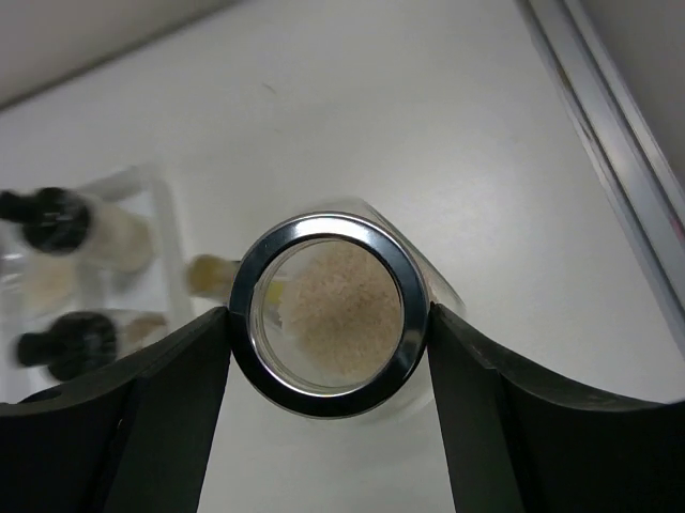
Which of these two is further from the camera: the spot at (x=80, y=454), the spot at (x=230, y=19)? Answer: the spot at (x=230, y=19)
Camera distance of the spot at (x=409, y=41)? (in inches) Answer: approximately 16.8 in
The spot at (x=557, y=218) — depth? (in inches) Answer: approximately 14.5 in
Now find how far the spot at (x=230, y=19) is from the spot at (x=514, y=226). (in inches) Answer: approximately 15.2 in
How far off is the spot at (x=197, y=141) from whoever took this picture? (in inches) Answer: approximately 18.0 in
distance camera the spot at (x=514, y=226)
(in inches) Answer: approximately 14.7 in
From the camera, how far is the spot at (x=524, y=400)? (in inches) Answer: approximately 2.7 in
How long would a straight line from the spot at (x=524, y=400) to the spot at (x=409, y=41) be? (in inches) Answer: approximately 17.2 in
